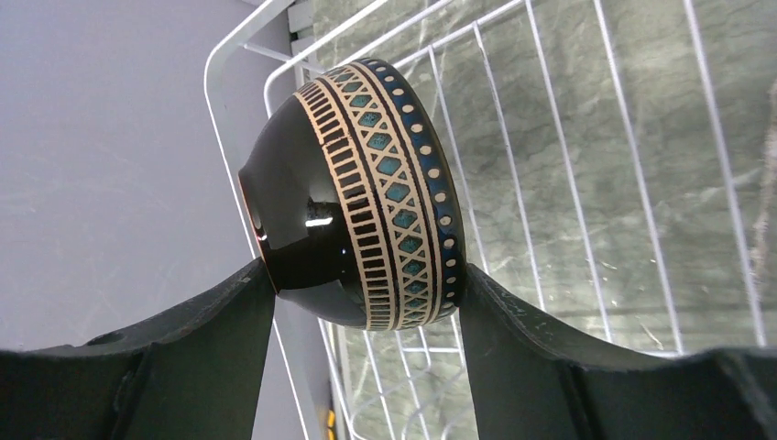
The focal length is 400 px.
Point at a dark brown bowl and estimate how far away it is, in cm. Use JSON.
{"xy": [366, 192], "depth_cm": 11.3}
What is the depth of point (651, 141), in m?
0.200
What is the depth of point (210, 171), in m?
0.328
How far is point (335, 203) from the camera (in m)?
0.114
